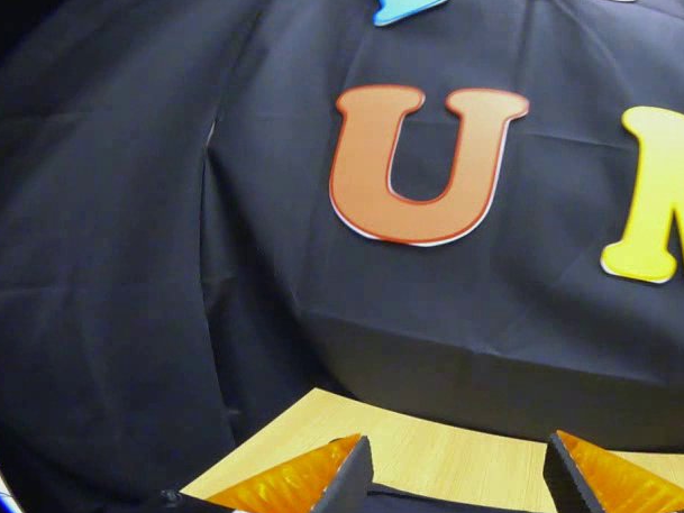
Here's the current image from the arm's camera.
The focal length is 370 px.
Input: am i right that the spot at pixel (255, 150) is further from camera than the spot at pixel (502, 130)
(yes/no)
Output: yes
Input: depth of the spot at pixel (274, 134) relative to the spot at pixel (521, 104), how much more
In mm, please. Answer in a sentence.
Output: Taking the spot at pixel (521, 104) as the reference, the spot at pixel (274, 134) is farther away by 186 mm.
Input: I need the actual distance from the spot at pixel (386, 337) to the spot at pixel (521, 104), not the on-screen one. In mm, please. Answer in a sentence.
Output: Between the spot at pixel (386, 337) and the spot at pixel (521, 104), the distance is 446 mm.
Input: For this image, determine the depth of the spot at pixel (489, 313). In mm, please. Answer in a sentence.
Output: Looking through the camera, the spot at pixel (489, 313) is about 465 mm away.
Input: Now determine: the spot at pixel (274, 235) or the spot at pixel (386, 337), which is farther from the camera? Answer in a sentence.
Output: In this photo, of the spot at pixel (274, 235) and the spot at pixel (386, 337), the more distant one is the spot at pixel (274, 235).
